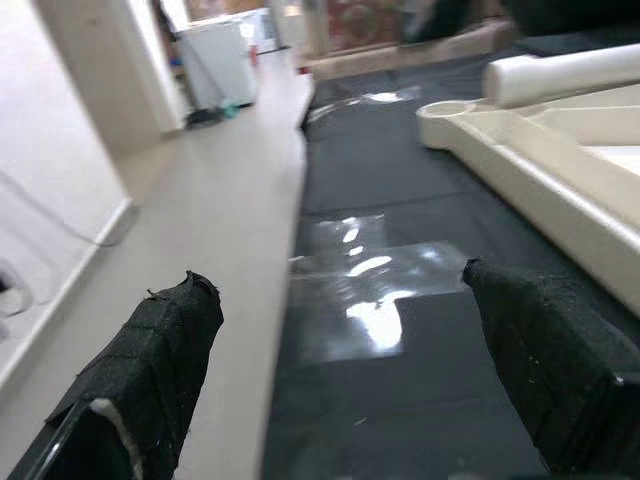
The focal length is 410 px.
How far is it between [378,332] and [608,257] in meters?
0.139

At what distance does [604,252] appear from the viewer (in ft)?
0.773

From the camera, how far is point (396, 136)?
1.642ft

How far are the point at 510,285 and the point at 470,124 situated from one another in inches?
15.30

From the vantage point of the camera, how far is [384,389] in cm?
20.6

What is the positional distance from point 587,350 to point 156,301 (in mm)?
79

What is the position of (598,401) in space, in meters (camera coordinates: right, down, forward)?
(0.042, 0.024, 0.061)

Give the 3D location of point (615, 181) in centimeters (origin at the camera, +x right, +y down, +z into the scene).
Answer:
(20.2, -4.0, 27.9)

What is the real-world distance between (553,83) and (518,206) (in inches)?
7.39

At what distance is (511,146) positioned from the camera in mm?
403

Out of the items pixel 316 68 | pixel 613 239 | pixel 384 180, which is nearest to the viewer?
pixel 613 239

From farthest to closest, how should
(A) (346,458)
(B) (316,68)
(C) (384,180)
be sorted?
(B) (316,68)
(C) (384,180)
(A) (346,458)

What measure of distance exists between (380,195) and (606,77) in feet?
0.892

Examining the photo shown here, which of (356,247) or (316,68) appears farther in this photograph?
(316,68)

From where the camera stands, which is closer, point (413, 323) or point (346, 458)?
point (346, 458)

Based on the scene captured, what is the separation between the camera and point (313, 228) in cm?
35.4

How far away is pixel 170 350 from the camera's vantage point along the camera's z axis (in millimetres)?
75

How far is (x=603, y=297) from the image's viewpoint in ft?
0.768

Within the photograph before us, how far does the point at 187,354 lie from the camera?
0.082m

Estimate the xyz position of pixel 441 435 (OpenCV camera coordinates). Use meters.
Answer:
(0.053, 0.086, 0.179)

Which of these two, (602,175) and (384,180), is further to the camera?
(384,180)

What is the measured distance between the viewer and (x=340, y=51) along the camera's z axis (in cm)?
112.7
